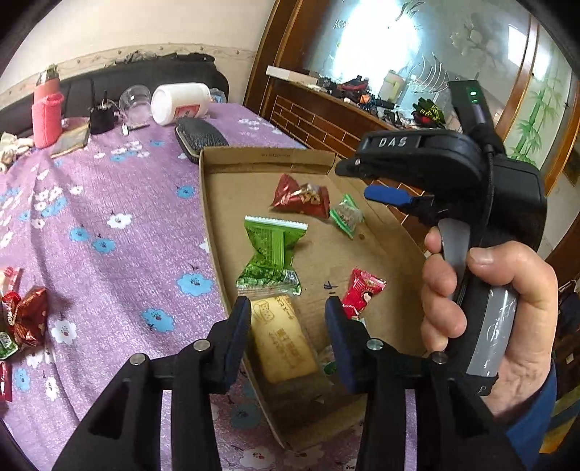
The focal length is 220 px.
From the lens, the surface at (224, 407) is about 109 millimeters away.
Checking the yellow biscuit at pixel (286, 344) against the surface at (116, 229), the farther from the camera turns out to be the surface at (116, 229).
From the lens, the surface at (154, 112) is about 339 millimeters away.
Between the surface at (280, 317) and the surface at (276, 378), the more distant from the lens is the surface at (280, 317).
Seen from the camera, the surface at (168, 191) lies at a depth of 230 millimeters.
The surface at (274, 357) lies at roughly 121 millimeters from the camera.
